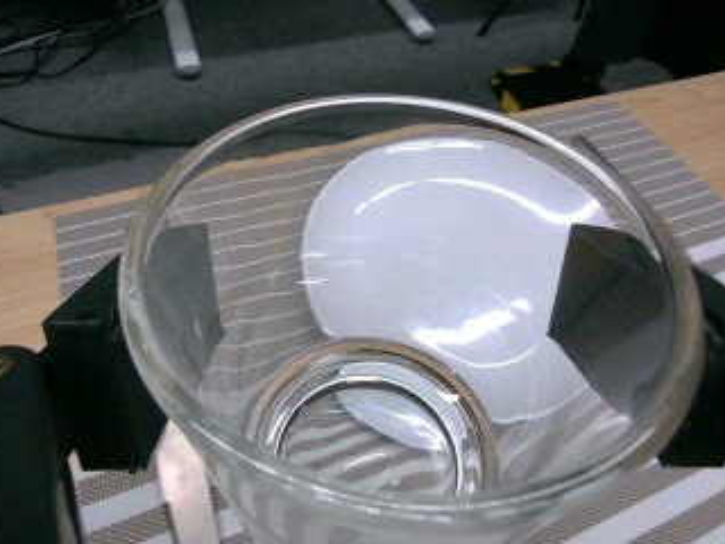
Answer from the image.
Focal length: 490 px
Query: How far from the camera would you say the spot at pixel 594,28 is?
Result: Somewhere near 1.30 meters.
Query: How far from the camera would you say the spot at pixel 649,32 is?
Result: Somewhere near 1.25 meters.
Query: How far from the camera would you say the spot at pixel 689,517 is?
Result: Somewhere near 0.23 meters.
